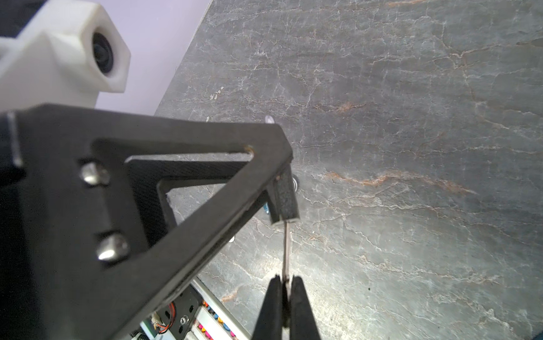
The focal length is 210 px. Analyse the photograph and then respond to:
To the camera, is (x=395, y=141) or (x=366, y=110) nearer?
(x=395, y=141)

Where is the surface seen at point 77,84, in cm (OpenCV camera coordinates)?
(-9.3, -3.9, 10.8)

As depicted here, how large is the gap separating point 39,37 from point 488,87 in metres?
0.391

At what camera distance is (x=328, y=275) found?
277 mm

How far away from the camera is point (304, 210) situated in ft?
1.016

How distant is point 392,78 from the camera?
29.3cm

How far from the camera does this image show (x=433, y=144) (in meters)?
0.254

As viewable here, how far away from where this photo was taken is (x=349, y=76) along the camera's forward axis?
0.322 meters

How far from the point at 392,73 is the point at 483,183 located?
0.173 meters

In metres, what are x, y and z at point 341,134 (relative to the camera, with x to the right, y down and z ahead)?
(0.105, -0.049, 0.309)

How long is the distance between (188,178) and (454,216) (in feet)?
0.930

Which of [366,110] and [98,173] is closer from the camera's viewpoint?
[98,173]

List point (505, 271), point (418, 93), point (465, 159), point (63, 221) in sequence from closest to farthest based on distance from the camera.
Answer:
point (63, 221) → point (505, 271) → point (465, 159) → point (418, 93)

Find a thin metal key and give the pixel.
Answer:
[286, 248]

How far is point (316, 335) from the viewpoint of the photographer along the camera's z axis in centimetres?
6.0

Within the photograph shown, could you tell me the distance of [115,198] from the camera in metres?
0.067

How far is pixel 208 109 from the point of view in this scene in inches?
17.51

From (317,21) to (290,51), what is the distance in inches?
2.65
